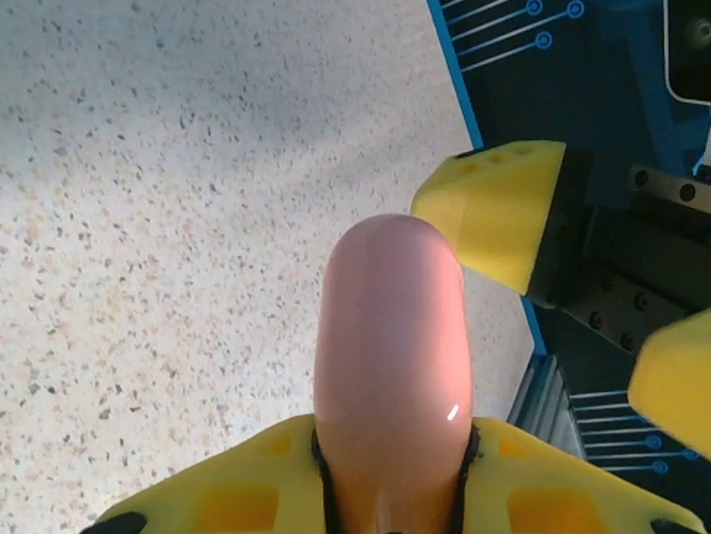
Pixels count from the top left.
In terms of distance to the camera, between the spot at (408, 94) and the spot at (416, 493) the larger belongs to the spot at (408, 94).
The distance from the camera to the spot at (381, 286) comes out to 3 in.
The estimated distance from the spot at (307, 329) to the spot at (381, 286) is 9 in.
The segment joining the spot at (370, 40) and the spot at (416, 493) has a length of 17 in.
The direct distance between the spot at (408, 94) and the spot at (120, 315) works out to 13 in.
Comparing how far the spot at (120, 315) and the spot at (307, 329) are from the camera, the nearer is the spot at (120, 315).
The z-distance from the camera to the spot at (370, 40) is 17 in.
